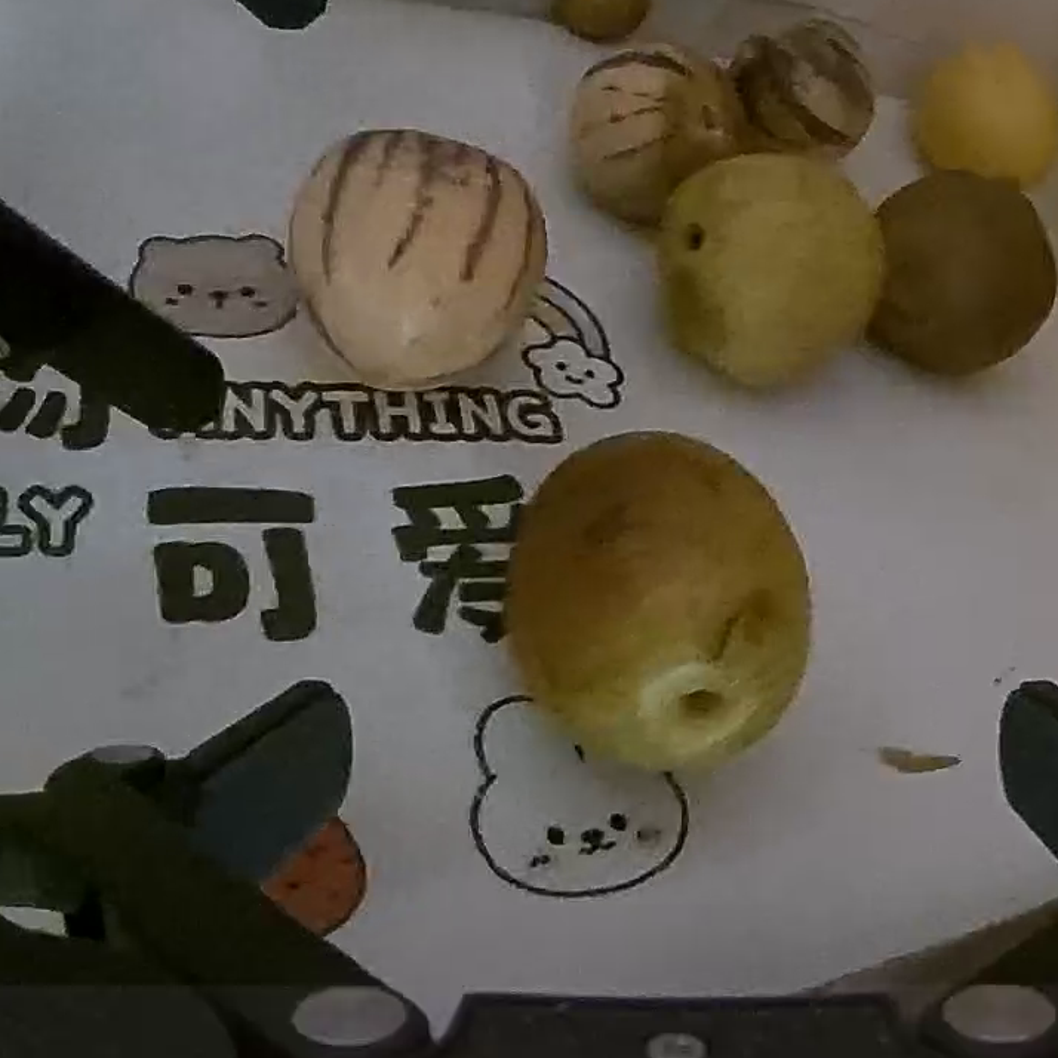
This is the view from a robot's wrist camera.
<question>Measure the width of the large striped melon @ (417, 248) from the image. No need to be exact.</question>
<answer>5 centimeters</answer>
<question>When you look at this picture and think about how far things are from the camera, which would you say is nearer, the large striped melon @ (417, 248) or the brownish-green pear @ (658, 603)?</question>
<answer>the brownish-green pear</answer>
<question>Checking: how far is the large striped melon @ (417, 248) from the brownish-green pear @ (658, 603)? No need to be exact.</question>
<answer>8 centimeters</answer>
